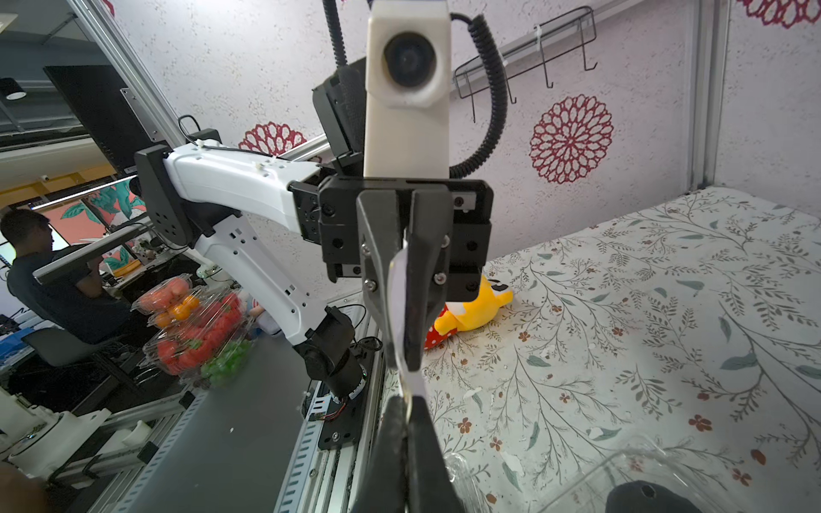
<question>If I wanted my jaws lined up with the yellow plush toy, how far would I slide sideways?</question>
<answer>right 0.092 m</answer>
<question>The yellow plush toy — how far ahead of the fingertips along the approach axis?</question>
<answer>0.330 m</answer>
